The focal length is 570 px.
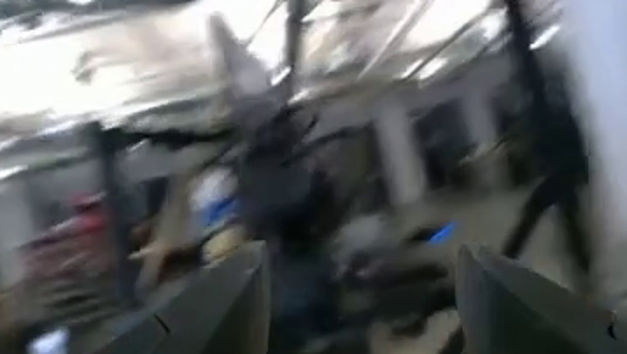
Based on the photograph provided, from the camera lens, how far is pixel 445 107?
374.3 cm

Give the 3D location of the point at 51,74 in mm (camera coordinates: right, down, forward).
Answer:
(-1774, -695, 3823)

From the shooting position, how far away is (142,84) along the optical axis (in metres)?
3.956

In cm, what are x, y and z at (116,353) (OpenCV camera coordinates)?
(-2.2, 2.0, 6.4)

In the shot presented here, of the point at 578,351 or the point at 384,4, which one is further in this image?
the point at 384,4

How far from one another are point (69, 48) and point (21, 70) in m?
0.363

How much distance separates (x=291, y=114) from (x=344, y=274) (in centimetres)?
13.1

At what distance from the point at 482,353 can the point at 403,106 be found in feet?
12.528

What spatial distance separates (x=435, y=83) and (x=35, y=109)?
2759mm

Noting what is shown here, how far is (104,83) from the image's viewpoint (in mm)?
3905

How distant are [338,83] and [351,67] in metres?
0.137

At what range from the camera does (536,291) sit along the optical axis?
0.083 meters

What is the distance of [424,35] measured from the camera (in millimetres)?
3867

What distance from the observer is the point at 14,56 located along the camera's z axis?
3.715 meters

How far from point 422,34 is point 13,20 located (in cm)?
267.2

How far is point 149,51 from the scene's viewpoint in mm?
3848

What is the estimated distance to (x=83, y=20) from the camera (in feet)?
11.921

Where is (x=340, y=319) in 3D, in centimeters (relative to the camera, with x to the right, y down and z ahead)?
(2.1, 11.2, 44.7)

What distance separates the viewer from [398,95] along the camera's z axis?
384.5 centimetres
